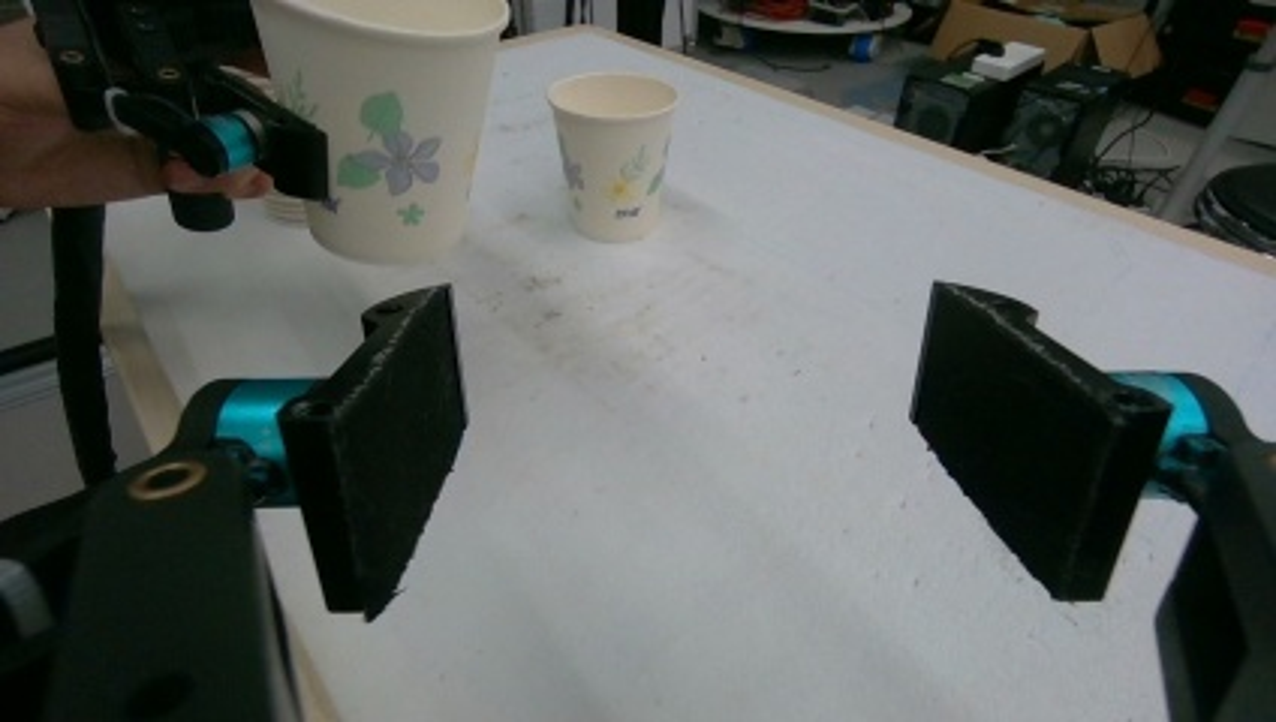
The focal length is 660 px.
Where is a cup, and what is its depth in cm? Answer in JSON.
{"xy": [627, 127], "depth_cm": 34.5}
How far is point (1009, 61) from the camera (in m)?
1.522
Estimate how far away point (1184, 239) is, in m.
0.411
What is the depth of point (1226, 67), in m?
2.109
